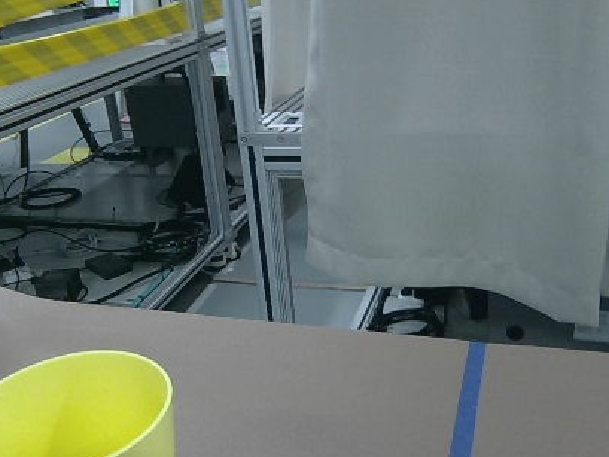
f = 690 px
Q: For this image, determine the depth of the point at (344, 398). I need it in cm. Return JSON.
A: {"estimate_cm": 39.2}
Q: Of the point at (185, 432) and the point at (237, 100), is the latter farther from the camera? Return JSON.
A: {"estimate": true}
Q: Is the point at (167, 40) or is the point at (420, 256) the farther one from the camera? Return JSON.
A: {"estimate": "point at (167, 40)"}
Q: From the camera, how far is the point at (504, 122), in cm? Return JSON.
A: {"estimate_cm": 95.3}
Q: In this image, is the point at (231, 6) over 42cm away from the camera? Return JSON.
A: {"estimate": true}
